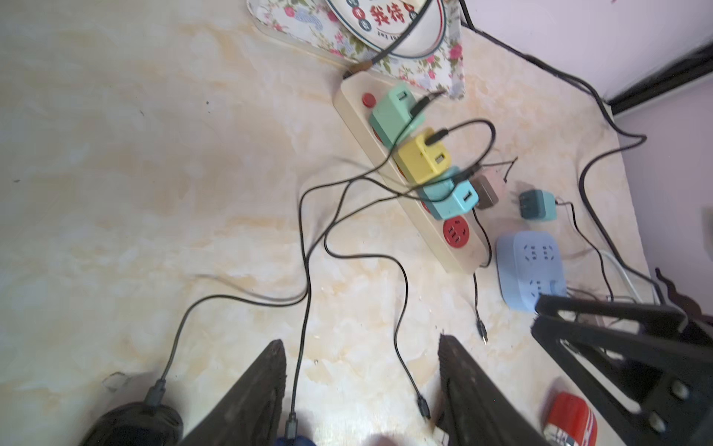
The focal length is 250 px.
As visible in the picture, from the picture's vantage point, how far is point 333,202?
26.7cm

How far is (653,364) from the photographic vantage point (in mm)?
130

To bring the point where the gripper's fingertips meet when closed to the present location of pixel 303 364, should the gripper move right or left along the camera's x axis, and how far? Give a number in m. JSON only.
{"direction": "left", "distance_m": 0.050}

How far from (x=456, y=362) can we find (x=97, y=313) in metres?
0.241

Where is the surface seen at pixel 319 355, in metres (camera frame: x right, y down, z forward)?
(-0.037, 0.121, 0.230)

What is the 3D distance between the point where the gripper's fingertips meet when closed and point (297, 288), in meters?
0.151

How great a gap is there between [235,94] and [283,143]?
0.211 feet

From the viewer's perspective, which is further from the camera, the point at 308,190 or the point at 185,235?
the point at 308,190

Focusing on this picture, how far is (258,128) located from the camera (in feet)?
0.824

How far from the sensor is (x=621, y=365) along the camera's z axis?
18.0 centimetres

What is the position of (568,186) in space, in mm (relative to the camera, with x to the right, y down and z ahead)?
(383, -48, 452)

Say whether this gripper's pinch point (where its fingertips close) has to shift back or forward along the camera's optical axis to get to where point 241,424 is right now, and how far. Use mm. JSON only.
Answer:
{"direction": "back", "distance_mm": 33}

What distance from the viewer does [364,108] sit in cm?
27.2

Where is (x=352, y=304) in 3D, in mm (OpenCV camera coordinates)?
(-6, 85, 252)

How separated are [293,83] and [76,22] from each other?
181mm

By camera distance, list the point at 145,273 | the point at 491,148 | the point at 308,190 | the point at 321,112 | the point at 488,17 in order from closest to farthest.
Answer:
the point at 145,273 → the point at 308,190 → the point at 321,112 → the point at 491,148 → the point at 488,17

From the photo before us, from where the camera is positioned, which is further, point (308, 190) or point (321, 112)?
point (321, 112)

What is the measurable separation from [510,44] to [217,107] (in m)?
0.565

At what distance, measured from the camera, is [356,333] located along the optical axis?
9.76 inches

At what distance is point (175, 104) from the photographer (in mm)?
226

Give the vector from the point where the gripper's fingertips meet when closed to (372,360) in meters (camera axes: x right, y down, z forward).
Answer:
(0.014, 0.086, 0.153)

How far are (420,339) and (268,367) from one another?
232 mm

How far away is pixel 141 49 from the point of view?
0.735 ft

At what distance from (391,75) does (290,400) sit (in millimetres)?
360

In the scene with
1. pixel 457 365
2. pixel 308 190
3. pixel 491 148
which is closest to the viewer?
pixel 457 365

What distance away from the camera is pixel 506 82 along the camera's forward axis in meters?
0.445

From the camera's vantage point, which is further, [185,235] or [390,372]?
[390,372]
